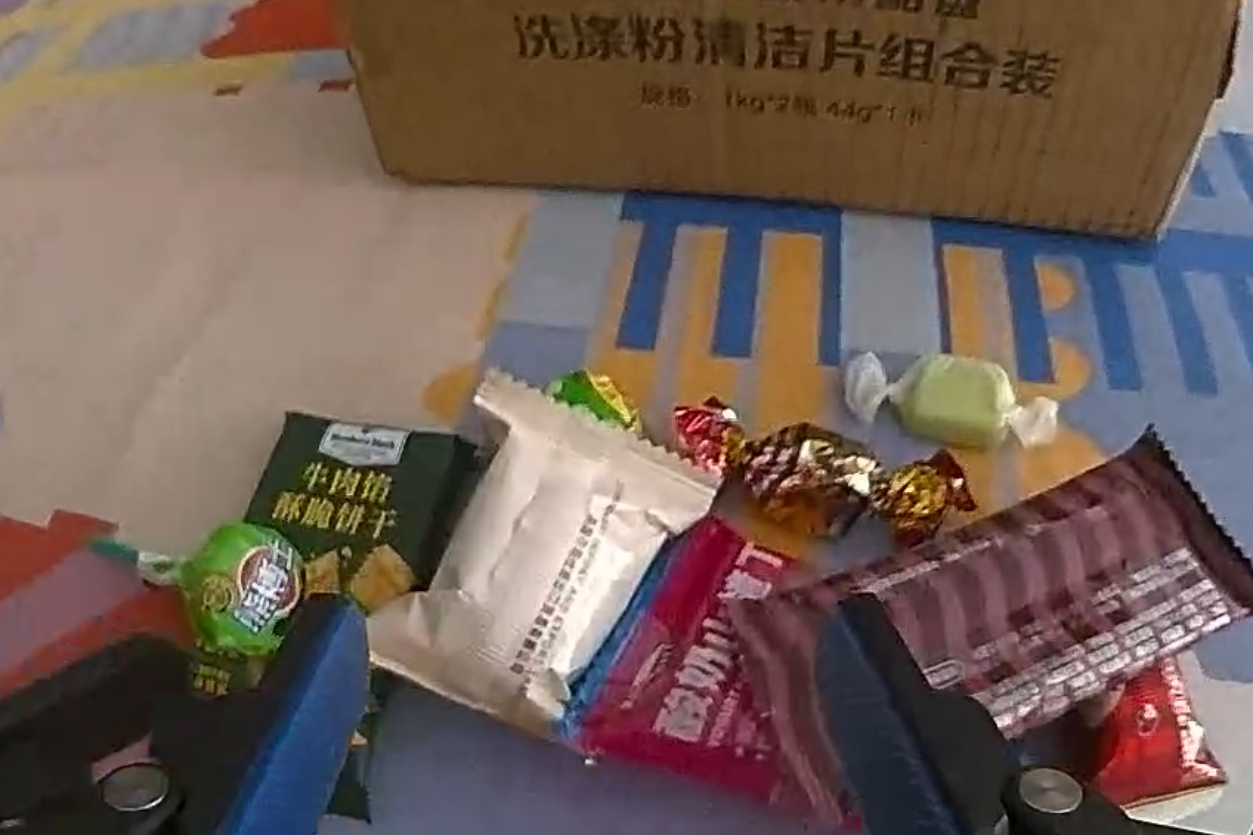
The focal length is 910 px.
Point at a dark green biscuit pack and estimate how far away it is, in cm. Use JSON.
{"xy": [353, 516], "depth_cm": 18.8}
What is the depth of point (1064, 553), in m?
0.147
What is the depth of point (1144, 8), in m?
0.168
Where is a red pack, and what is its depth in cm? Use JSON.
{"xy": [698, 673], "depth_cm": 15.1}
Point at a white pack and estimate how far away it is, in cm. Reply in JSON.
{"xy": [565, 563], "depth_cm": 15.7}
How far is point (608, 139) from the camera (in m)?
0.242
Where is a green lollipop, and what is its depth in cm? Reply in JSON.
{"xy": [244, 588], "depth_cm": 15.8}
